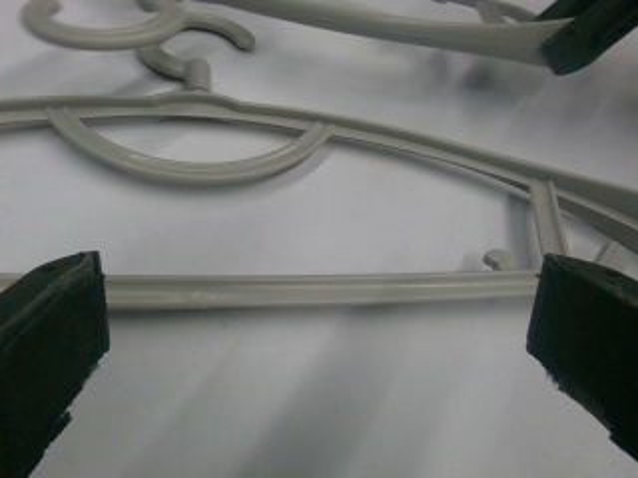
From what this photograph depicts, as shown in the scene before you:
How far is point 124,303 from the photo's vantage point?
0.135 meters

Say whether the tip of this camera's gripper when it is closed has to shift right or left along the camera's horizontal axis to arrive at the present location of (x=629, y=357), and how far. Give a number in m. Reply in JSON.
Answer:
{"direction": "right", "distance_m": 0.049}

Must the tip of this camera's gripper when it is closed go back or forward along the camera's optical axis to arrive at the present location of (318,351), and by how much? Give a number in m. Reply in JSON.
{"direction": "forward", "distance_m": 0.035}

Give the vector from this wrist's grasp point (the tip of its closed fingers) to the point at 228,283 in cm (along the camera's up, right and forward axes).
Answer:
(-0.8, -3.1, 3.5)

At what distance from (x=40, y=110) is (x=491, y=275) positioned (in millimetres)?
194

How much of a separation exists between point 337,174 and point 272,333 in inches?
3.36

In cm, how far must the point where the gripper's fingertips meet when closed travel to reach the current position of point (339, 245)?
6.5

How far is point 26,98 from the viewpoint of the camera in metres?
0.170

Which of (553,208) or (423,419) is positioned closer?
(423,419)

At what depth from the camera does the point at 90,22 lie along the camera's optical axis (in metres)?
0.231

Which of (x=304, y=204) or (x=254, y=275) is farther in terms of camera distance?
(x=304, y=204)

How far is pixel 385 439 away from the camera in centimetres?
13.7

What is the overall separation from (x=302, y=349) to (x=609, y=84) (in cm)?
29.0

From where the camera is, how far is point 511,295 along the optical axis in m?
0.169

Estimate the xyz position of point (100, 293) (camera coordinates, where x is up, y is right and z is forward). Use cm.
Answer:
(-1.1, -4.3, 8.1)

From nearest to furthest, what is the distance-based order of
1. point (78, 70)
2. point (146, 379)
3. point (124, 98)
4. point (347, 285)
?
point (146, 379) → point (347, 285) → point (124, 98) → point (78, 70)

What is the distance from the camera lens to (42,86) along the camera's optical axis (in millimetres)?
194

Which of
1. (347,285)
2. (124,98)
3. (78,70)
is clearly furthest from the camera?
(78,70)

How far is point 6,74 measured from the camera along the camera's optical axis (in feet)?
0.637

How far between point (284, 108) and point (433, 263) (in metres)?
0.097

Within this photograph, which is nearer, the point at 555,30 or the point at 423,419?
the point at 423,419

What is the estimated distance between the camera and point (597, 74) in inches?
12.21

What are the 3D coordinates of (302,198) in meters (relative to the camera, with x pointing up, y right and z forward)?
(0.018, -0.008, 0.189)

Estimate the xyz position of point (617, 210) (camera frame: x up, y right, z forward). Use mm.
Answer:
(13, 131, 202)

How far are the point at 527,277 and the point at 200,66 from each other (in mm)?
174

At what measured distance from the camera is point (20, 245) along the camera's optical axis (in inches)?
5.74

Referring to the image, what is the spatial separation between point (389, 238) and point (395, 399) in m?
0.067
